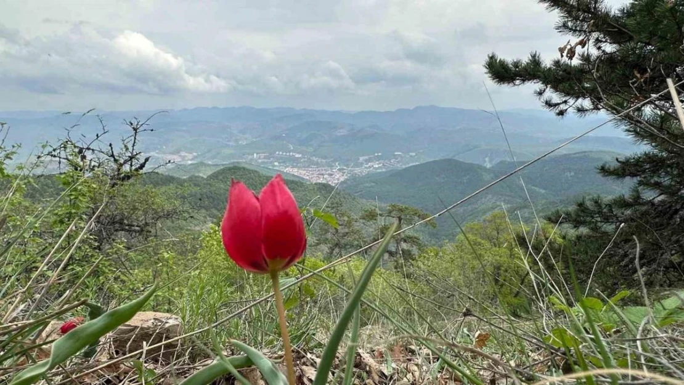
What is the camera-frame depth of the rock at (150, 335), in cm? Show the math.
Edge pixels: (111, 334), (181, 333)
Real span parallel to the image plane ~ 8.7 cm
Apparent span = sqrt((181 - 111)**2 + (334 - 333)**2) = 70 px
Focal length ~ 370 px
Depth = focal length * real span / apparent span = 370 * 8.7 / 70 = 46.0 cm
